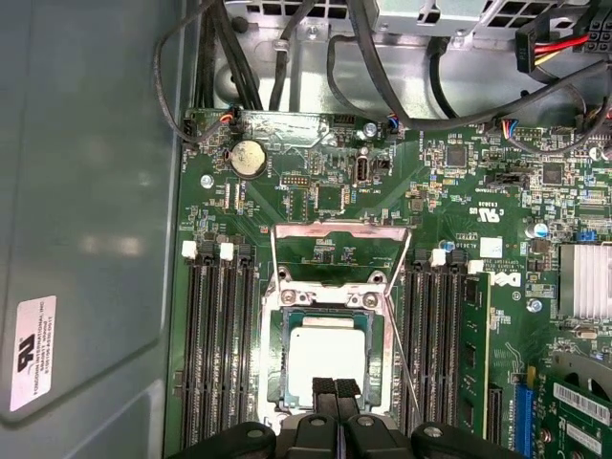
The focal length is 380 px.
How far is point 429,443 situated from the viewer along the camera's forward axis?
9.3cm

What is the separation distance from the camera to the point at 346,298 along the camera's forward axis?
8.44 inches

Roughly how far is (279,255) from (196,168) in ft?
0.234

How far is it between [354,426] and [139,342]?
12.4 cm

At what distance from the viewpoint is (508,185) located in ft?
0.728

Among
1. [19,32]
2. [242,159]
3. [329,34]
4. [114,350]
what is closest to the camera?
[19,32]

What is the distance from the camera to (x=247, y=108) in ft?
0.770

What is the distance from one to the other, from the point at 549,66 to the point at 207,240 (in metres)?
0.236

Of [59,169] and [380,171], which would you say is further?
[380,171]

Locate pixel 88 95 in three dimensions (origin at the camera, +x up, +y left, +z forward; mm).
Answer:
(49, 77, 132)

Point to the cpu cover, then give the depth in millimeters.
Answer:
(333,295), 214 millimeters

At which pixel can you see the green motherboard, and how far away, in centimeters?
(316, 190), 22.3 centimeters

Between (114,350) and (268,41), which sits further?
(268,41)

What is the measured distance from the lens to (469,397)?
20.0 centimetres

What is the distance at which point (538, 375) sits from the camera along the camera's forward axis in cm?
20.4

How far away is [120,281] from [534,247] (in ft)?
0.729

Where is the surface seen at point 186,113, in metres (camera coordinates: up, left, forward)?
(0.072, 0.071, 0.224)

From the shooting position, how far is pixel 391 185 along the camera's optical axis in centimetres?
22.3

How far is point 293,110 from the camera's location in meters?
0.239
